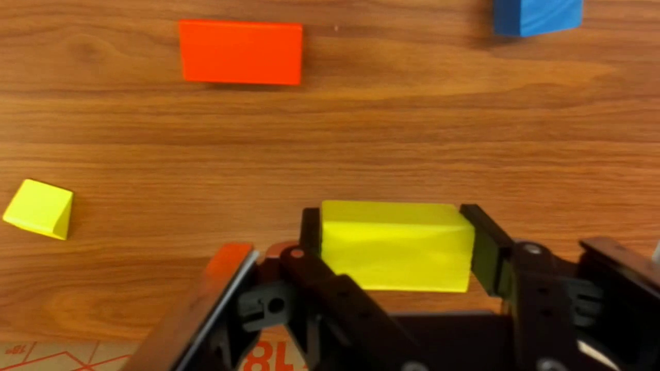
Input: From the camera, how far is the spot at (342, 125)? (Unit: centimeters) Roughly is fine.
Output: Depth: 23cm.
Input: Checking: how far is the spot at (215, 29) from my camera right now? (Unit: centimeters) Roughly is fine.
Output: Roughly 19cm.
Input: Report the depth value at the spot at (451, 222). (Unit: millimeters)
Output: It's about 146mm away.
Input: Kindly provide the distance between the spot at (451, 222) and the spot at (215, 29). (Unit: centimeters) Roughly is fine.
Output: Approximately 15cm.
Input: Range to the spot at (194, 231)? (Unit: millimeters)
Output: Around 263mm.
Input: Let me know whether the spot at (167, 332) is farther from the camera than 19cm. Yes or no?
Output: No.
